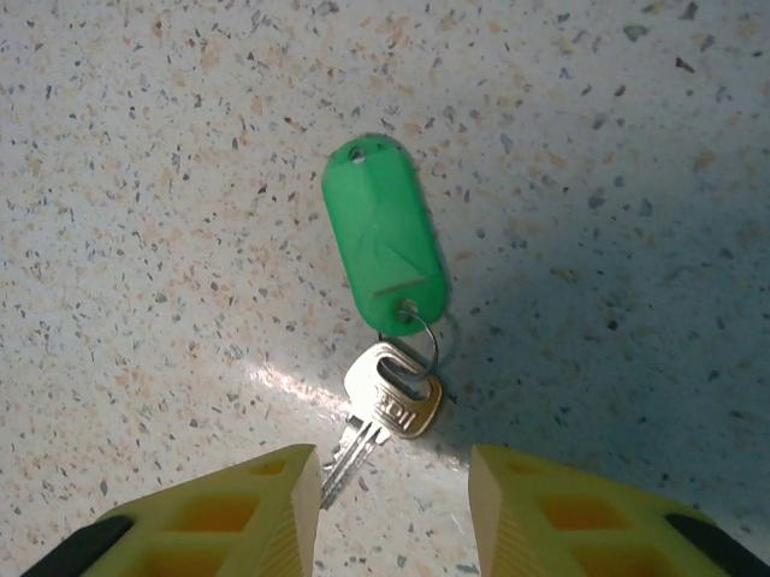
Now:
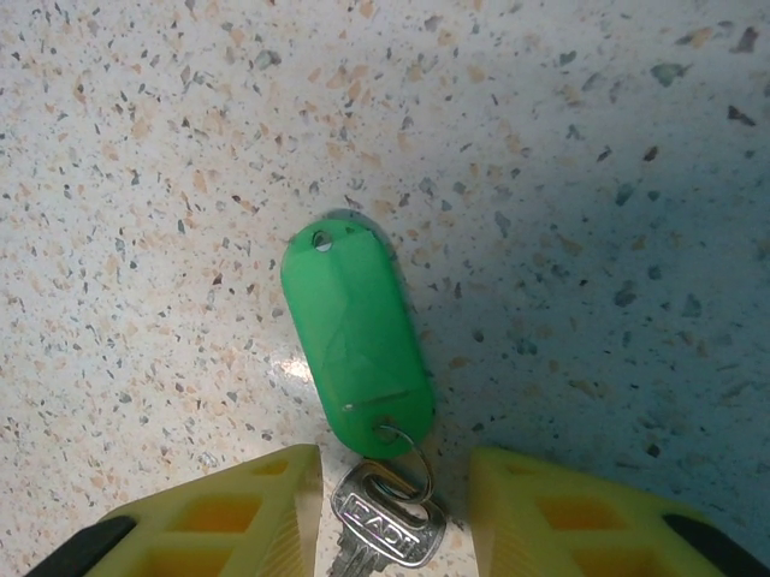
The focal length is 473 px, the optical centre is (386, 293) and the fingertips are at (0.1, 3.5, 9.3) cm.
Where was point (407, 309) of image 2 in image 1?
[425, 212]
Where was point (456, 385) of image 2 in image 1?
[460, 274]
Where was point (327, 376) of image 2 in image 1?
[357, 265]
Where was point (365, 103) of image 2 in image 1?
[404, 46]
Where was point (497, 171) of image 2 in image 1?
[505, 101]
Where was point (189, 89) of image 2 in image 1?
[257, 29]
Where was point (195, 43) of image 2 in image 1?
out of view
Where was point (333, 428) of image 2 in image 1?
[357, 311]
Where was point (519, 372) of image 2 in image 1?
[511, 262]
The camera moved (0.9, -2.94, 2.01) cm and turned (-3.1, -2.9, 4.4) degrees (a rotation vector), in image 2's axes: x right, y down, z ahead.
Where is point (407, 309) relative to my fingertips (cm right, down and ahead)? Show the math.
Match in image 1: (425, 212)
Lens distortion: small
Without the rotation = (425, 212) rotated by (3.1, 2.9, -4.4) degrees = (442, 181)
Disparity in y = 181 - 309 = -128 px
Pixels from centre = 181 - 293 = -112 px
Depth = (focal length × move down - pixels from centre × move ahead) / disparity = (473 × (-2.94) - (-112) × 2.01) / (-128) = (-1390.62 - (-225.12)) / (-128) = -1165.5 / (-128) = 9.1 cm
Right of the camera = (x - centre x) × depth / focal length = (407 - 386) × 9.1 / 473 = 0.4 cm
Down from the camera = (y - centre y) × depth / focal length = (309 - 293) × 9.1 / 473 = 0.3 cm
Offset = (right, down, depth) - fingertips = (0.4, 0.3, 9.1) - (0.1, 3.5, 9.3) = (0.3, -3.2, -0.2) cm
If I closed now, would that point be between the fingertips? no
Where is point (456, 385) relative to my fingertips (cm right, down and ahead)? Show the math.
Match in image 1: (460, 274)
Lens distortion: small
Without the rotation = (460, 274) rotated by (3.1, 2.9, -4.4) degrees = (482, 241)
Disparity in y = 241 - 385 = -144 px
Pixels from centre = 241 - 293 = -52 px
Depth = (focal length × move down - pixels from centre × move ahead) / disparity = (473 × (-2.94) - (-52) × 2.01) / (-144) = (-1390.62 - (-104.52)) / (-144) = -1286.1 / (-144) = 8.9 cm
Right of the camera = (x - centre x) × depth / focal length = (456 - 386) × 8.9 / 473 = 1.3 cm
Down from the camera = (y - centre y) × depth / focal length = (385 - 293) × 8.9 / 473 = 1.7 cm
Offset = (right, down, depth) - fingertips = (1.3, 1.7, 8.9) - (0.1, 3.5, 9.3) = (1.2, -1.8, -0.4) cm
If I closed now, would that point be between the fingertips? maybe
